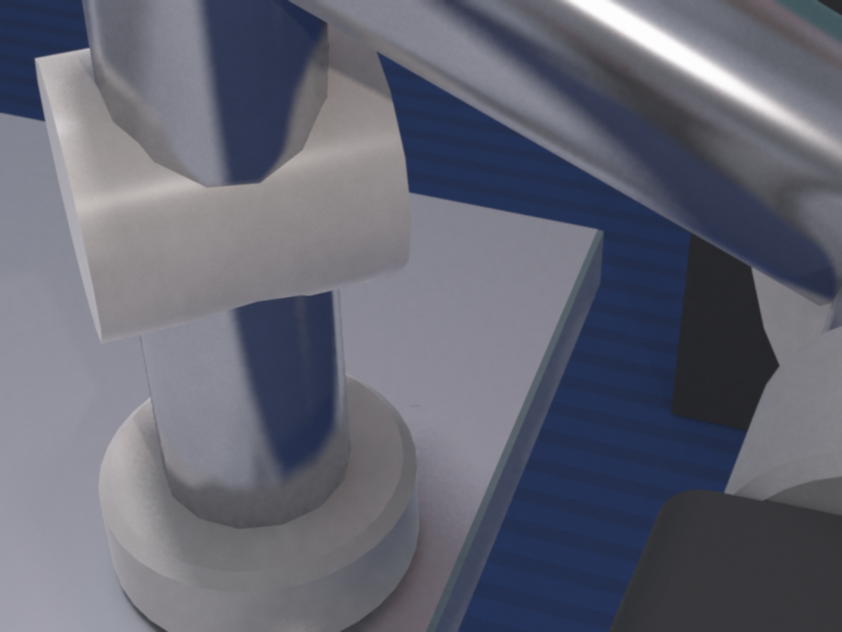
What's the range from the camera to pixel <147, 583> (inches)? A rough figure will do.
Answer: 19
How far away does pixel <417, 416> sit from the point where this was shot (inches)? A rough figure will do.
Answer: 22
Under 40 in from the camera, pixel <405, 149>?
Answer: No
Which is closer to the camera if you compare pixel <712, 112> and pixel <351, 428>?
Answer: pixel <712, 112>
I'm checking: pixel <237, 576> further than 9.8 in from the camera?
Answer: Yes
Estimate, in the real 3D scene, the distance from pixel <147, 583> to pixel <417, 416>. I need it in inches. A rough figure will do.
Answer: 5
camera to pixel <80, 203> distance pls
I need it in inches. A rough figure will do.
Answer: 15
